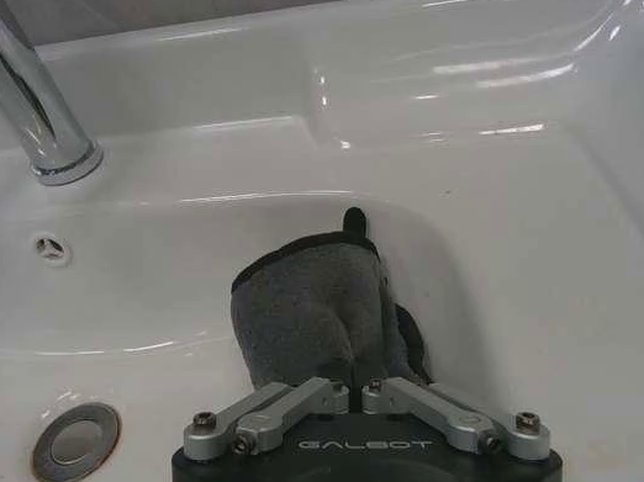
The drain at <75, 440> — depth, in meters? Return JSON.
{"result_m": 0.334}

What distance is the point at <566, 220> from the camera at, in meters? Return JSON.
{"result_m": 0.237}

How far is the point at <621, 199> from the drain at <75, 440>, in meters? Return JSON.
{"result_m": 0.374}

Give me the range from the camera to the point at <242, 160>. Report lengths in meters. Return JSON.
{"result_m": 0.335}

